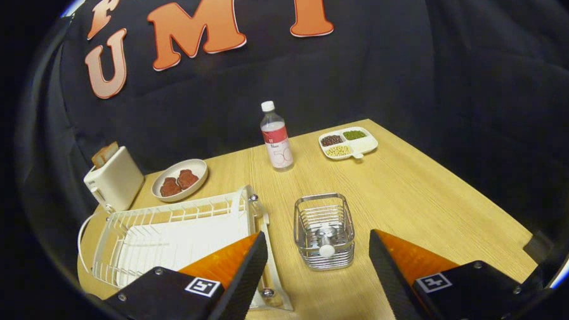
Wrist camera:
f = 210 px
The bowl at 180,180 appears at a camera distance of 539 millimeters.
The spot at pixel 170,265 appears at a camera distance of 299 millimeters.
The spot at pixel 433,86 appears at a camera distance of 611 millimeters.
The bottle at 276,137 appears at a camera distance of 454 millimeters.
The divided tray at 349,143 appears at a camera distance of 519 millimeters.
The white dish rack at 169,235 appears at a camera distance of 372 millimeters.
